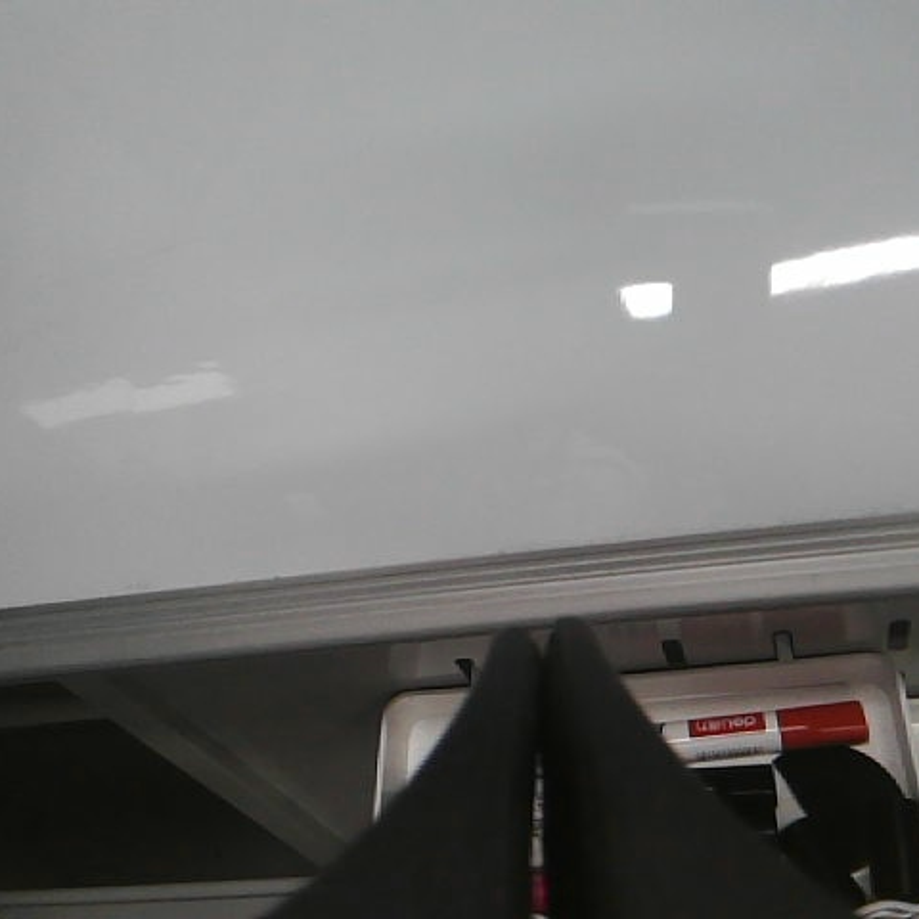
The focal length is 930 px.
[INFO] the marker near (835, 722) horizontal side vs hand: Right.
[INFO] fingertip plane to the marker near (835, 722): 0.184 metres.
